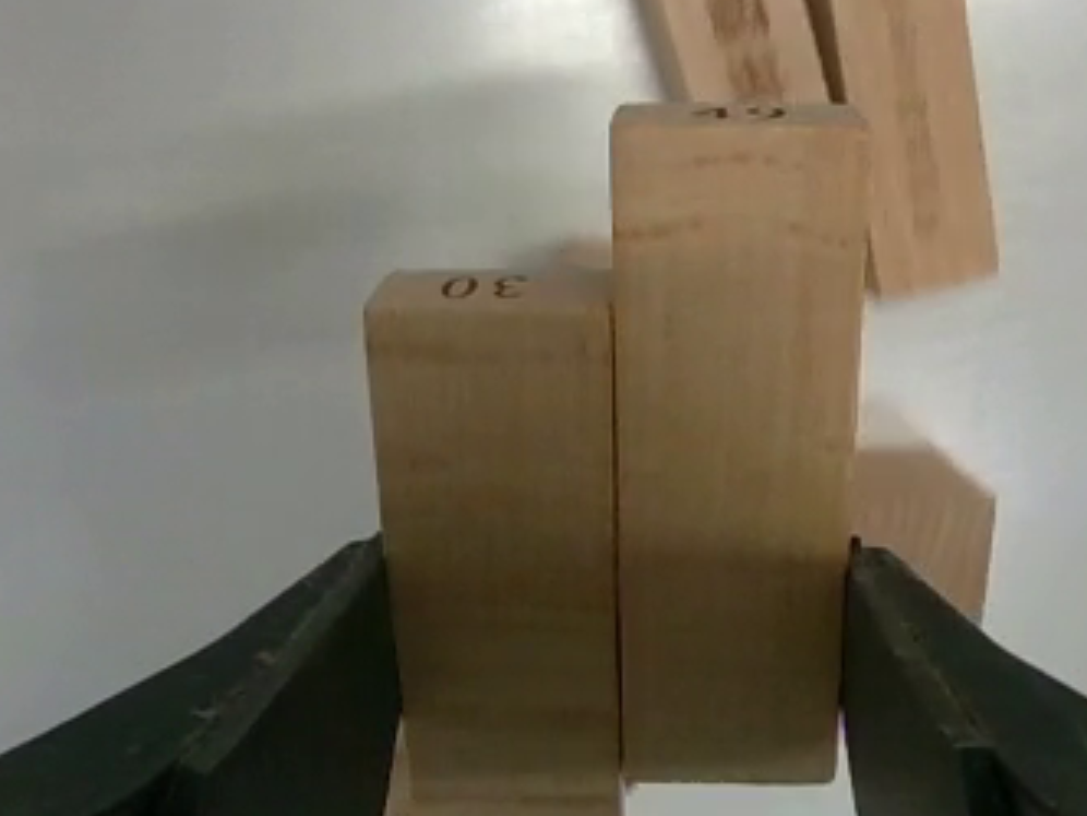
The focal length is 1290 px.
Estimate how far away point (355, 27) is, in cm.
21.9
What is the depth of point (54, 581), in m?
0.24
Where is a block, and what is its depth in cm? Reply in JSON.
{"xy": [741, 201], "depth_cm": 12.2}
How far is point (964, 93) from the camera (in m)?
0.23
